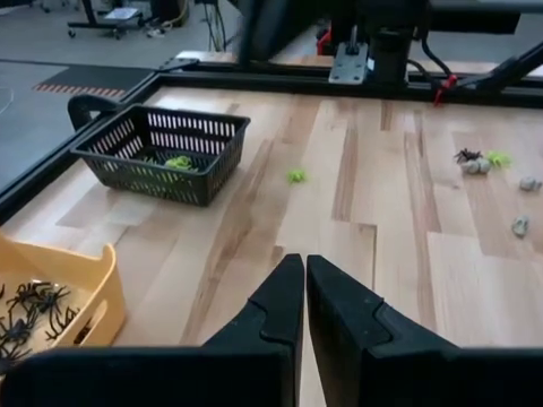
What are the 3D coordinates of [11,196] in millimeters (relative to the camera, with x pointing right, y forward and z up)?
(-265, 370, 7)

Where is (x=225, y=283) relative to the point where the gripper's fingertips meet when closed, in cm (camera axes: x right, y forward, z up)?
(-4.7, 18.4, -4.4)

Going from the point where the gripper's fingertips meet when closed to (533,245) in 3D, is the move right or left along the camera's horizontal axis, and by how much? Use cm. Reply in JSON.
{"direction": "right", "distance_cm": 21.4}

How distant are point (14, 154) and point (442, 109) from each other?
2355 millimetres

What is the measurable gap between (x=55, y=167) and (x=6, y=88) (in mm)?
3189

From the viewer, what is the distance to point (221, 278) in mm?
298

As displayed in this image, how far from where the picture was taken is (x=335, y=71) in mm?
571

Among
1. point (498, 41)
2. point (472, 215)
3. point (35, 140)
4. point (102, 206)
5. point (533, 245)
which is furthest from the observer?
point (35, 140)

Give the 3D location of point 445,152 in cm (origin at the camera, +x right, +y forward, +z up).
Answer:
(20.3, 42.7, 6.0)

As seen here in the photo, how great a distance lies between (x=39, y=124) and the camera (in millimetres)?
2368

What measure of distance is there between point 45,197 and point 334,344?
410mm

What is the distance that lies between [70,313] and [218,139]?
23.2 centimetres

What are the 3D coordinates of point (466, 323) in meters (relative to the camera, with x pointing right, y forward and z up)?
(0.138, 0.257, -0.085)

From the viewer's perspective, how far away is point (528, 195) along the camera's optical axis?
363mm

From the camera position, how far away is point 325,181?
1.294ft

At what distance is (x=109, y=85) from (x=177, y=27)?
1.530m

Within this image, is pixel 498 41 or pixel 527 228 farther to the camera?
pixel 498 41

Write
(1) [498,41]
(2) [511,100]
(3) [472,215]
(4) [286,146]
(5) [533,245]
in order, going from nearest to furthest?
(5) [533,245]
(3) [472,215]
(4) [286,146]
(2) [511,100]
(1) [498,41]

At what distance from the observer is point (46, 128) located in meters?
2.335

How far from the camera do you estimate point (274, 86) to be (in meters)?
0.575

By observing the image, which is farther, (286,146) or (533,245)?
(286,146)

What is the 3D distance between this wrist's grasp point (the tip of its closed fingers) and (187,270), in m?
0.215

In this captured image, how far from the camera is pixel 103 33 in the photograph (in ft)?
12.836

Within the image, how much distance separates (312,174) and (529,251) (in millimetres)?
212

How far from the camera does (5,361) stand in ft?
0.795

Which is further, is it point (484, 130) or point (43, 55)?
point (43, 55)

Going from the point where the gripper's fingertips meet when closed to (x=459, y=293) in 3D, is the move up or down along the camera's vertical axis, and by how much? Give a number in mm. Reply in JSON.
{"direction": "down", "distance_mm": 48}
